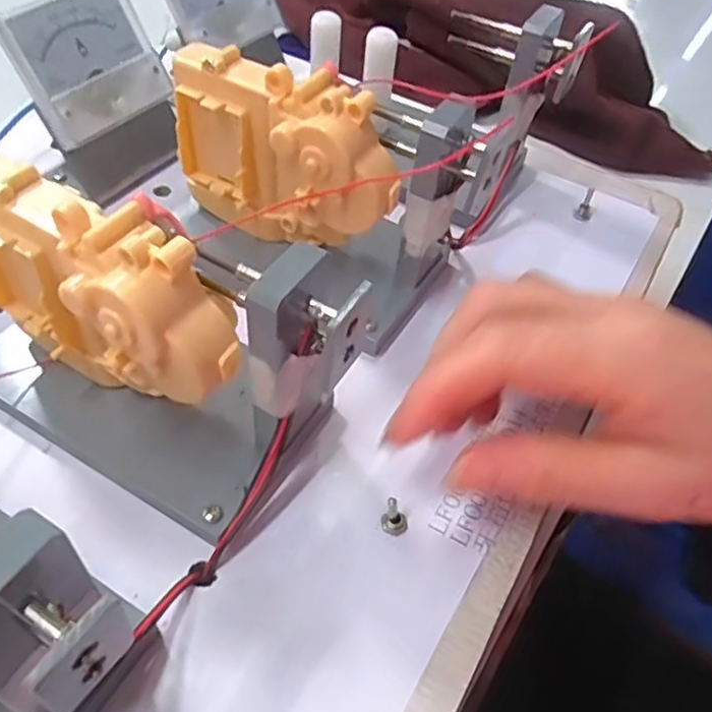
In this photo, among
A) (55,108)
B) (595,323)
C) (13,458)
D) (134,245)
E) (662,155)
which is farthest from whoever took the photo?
(662,155)

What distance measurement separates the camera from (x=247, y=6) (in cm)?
36.5

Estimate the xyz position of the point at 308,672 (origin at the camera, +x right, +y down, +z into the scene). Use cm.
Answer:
(-1.4, 9.1, 18.9)

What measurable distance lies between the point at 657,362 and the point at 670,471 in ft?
0.11

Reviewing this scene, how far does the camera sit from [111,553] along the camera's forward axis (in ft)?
0.68

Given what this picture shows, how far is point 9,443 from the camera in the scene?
9.06 inches

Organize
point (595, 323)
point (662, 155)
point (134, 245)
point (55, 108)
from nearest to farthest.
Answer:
point (134, 245) < point (595, 323) < point (55, 108) < point (662, 155)

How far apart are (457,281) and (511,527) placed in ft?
0.40

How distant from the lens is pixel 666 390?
0.19m

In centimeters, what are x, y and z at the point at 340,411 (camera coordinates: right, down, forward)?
(-0.6, 2.1, 25.2)

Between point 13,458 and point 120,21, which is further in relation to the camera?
point 120,21

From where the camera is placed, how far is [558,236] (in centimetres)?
33.2

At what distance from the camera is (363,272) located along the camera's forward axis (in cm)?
29.0

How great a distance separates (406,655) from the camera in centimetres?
19.6

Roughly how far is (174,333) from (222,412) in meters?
0.06

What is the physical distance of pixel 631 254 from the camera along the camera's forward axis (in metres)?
0.33

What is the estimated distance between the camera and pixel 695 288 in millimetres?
1015

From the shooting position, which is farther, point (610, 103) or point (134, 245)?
point (610, 103)

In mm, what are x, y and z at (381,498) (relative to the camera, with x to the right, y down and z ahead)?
(9, 49, 228)

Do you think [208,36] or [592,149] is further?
[592,149]

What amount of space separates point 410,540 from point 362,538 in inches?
0.63

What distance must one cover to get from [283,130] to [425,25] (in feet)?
1.13

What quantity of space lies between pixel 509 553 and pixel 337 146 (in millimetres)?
152
